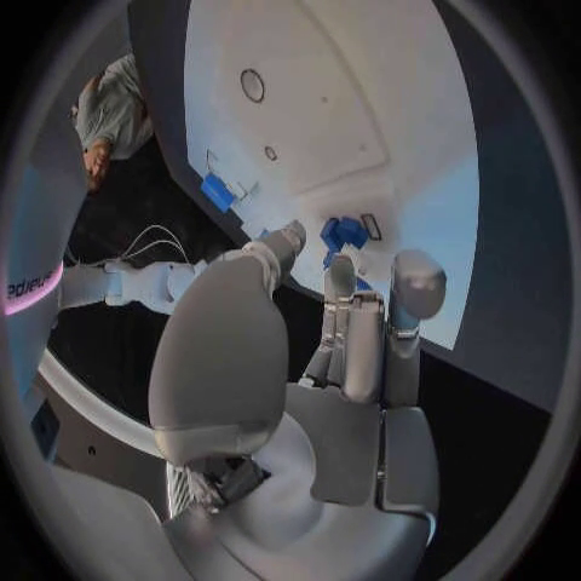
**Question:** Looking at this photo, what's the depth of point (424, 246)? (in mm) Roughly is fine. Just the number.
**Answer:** 104

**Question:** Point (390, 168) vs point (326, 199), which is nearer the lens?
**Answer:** point (390, 168)

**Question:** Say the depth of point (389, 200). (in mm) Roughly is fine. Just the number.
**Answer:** 94

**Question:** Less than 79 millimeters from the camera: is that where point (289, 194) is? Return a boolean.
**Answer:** false

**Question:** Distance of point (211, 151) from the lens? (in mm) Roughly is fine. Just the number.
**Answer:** 159

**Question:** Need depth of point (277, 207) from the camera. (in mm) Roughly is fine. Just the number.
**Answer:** 204

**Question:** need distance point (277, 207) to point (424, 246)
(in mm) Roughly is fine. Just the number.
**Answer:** 170

